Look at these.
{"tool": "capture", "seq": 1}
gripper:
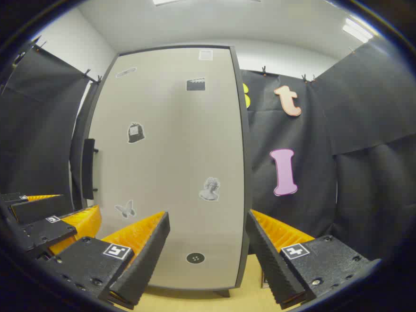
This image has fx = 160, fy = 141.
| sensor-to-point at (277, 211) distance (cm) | 78.0 |
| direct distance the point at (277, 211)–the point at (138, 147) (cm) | 81.9 |
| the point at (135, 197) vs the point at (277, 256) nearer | point at (277, 256) |
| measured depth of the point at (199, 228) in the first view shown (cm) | 28.3 |
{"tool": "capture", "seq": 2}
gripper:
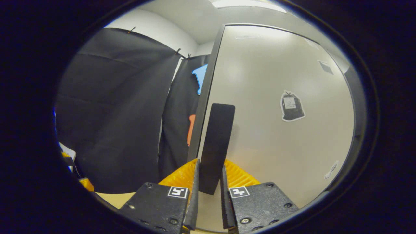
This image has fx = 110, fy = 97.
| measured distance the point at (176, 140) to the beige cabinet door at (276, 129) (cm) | 61.7 |
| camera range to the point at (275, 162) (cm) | 12.3 |
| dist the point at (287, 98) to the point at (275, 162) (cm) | 11.2 |
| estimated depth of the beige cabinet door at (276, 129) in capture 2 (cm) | 12.9 |
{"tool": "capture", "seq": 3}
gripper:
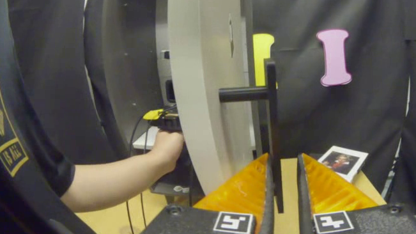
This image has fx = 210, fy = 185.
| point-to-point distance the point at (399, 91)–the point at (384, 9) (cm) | 45.1 |
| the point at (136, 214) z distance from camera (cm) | 50.8 |
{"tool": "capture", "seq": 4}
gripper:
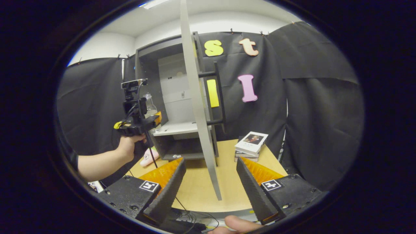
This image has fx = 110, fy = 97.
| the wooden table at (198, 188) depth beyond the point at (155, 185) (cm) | 29.1 |
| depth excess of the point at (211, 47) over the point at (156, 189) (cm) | 63.7 |
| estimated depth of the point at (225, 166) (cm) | 47.0 |
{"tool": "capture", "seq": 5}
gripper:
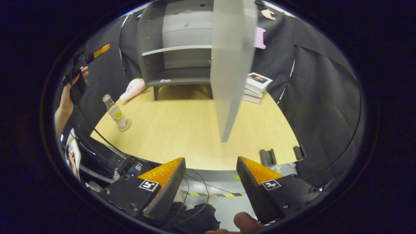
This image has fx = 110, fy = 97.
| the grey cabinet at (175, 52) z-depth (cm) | 52.1 |
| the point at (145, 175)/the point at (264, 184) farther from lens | point at (145, 175) |
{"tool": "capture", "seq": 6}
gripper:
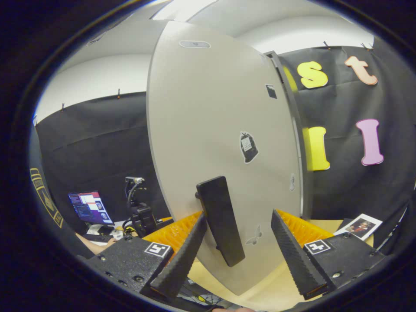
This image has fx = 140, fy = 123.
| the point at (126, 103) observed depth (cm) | 52.5 |
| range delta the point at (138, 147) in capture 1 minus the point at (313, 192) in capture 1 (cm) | -46.7 |
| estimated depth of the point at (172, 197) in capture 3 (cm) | 54.8 |
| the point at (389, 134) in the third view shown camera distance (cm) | 74.3 |
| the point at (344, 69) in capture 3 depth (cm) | 70.8 |
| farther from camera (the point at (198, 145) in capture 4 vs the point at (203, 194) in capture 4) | point at (198, 145) in capture 4 |
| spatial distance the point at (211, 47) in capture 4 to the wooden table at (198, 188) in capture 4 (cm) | 113.5 |
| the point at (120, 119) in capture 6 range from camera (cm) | 52.6 |
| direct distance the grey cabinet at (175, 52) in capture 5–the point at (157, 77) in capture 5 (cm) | 25.7 |
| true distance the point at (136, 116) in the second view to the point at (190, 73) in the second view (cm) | 47.8 |
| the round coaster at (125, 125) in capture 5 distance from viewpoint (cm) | 38.4 |
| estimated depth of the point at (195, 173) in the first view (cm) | 29.7 |
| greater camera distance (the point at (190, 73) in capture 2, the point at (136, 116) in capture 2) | point at (190, 73) in capture 2 |
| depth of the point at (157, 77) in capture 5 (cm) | 49.2 |
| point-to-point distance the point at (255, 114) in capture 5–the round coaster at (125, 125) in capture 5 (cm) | 58.1 |
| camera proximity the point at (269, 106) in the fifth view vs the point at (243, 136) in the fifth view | point at (243, 136) in the fifth view |
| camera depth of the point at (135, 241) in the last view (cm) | 6.8 |
